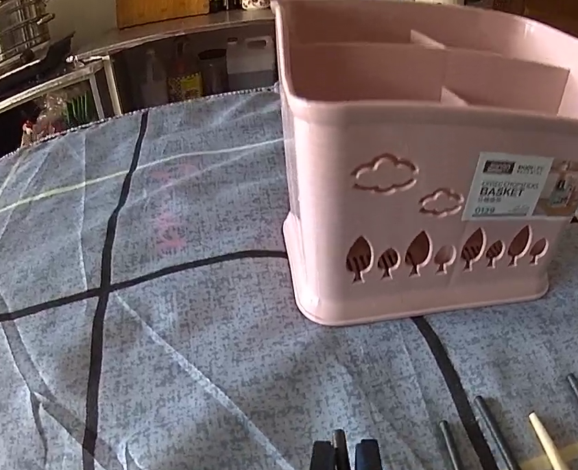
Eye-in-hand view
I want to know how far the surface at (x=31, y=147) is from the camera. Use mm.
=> roughly 448 mm
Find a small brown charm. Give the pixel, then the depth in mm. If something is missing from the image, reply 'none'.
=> none
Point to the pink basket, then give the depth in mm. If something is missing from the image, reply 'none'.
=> (x=437, y=147), 152 mm
